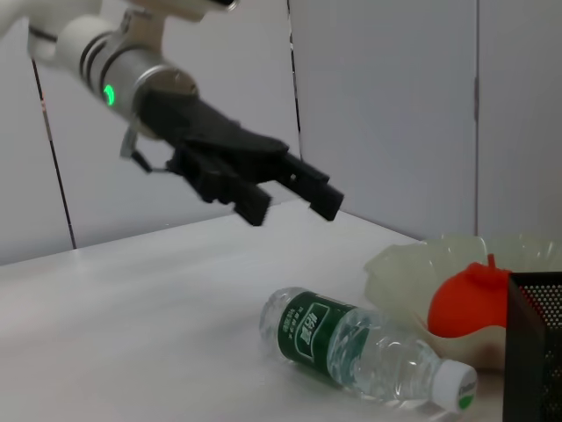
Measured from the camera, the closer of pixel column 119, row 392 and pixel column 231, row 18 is pixel column 119, row 392.
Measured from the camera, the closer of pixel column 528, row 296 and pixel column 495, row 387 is pixel column 528, row 296.
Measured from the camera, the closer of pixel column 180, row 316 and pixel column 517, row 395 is pixel column 517, row 395.
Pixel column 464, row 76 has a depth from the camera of 60 cm.
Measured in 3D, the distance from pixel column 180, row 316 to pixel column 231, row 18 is 52 cm.
